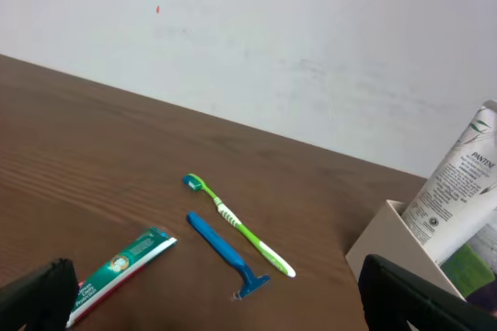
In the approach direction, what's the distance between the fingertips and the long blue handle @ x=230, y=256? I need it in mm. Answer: 158 mm
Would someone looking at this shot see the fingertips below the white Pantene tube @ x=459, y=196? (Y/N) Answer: Y
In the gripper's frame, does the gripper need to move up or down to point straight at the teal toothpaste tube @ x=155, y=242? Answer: down
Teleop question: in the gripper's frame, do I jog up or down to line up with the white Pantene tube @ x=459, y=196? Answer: down
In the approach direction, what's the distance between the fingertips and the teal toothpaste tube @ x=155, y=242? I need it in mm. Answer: 161 mm
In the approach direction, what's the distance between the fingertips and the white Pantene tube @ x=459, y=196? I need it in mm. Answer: 144 mm
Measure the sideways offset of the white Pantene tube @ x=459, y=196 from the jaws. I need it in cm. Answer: right: 21.1 cm
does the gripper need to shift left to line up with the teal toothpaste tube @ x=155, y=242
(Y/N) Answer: Y
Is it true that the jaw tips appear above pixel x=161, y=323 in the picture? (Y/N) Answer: Y
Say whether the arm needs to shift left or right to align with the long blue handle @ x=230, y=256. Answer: right
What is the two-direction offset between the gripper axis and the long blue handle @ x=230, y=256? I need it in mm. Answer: right: 19 mm and down: 140 mm
